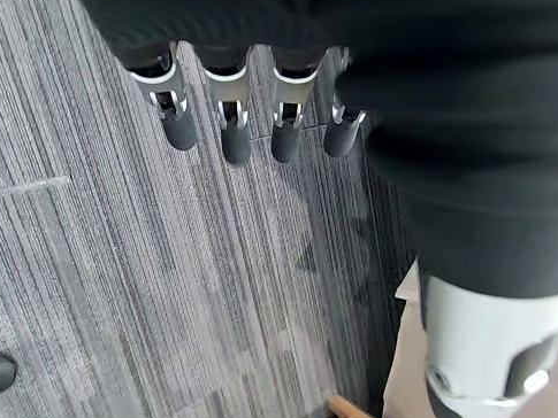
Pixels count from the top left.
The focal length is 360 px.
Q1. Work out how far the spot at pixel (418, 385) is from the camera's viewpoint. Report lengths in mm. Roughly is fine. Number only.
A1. 604

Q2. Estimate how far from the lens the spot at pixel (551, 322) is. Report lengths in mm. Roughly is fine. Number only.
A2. 58

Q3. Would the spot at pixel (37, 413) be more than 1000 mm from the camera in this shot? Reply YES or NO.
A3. NO.

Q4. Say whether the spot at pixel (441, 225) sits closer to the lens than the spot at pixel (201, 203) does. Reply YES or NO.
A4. YES.

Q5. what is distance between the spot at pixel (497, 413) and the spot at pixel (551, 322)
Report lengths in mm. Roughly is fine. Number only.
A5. 26

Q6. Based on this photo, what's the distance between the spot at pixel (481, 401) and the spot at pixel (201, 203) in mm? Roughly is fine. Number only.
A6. 603

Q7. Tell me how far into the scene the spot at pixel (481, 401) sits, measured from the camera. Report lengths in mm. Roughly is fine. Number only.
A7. 69

